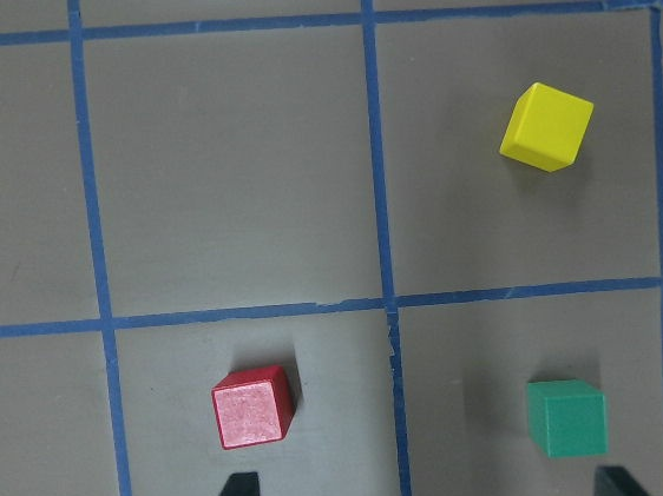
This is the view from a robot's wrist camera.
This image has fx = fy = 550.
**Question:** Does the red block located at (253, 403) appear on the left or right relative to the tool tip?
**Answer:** Left

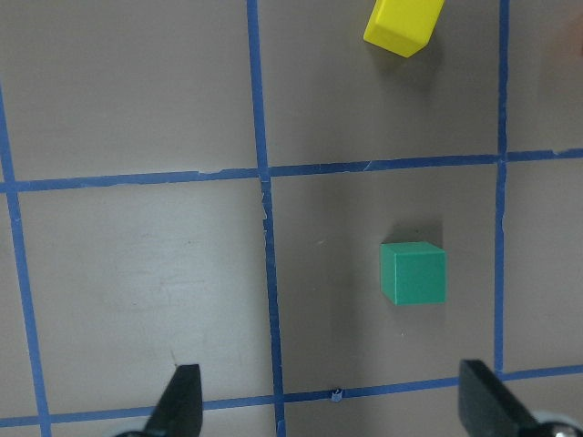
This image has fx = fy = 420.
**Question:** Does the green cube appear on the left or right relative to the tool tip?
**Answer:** Right

